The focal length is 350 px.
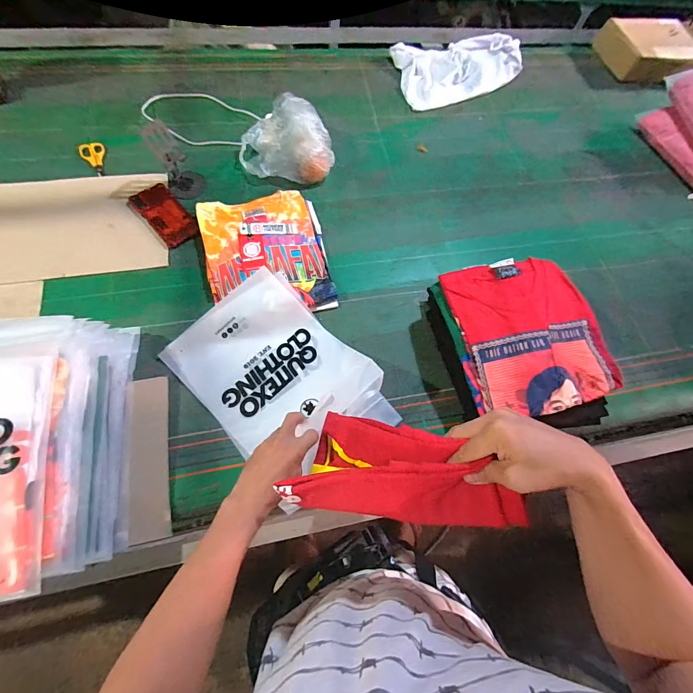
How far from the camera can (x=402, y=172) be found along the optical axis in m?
0.871

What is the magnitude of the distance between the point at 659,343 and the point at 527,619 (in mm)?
1046

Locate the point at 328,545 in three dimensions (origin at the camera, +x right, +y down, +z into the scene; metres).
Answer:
(-0.030, 0.332, 0.580)

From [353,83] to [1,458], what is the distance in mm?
1121

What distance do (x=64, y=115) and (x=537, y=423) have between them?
45.42 inches

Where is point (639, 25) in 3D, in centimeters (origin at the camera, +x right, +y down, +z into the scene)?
(93.3, -102.4, 110.9)

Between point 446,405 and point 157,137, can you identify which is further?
point 157,137

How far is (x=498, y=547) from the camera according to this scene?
49.26 inches

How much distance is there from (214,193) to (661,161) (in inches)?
46.62

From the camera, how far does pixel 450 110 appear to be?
3.147 ft

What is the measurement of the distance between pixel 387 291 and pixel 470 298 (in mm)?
179

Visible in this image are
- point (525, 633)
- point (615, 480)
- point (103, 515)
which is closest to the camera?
point (615, 480)

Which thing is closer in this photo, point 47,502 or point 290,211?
point 47,502

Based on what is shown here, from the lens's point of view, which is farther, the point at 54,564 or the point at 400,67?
the point at 400,67

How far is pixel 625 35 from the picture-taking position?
3.474ft

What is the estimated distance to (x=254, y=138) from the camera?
81.7cm

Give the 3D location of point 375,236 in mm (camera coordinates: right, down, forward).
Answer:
(63, -242, 763)

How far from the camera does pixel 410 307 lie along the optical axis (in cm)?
70.3

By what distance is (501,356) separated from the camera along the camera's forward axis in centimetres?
56.6

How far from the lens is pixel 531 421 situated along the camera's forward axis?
0.341 m

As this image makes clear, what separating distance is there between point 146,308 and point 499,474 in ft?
2.126

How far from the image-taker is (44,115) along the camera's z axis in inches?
32.10

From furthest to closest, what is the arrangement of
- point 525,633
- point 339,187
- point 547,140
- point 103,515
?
point 525,633 > point 547,140 > point 339,187 > point 103,515
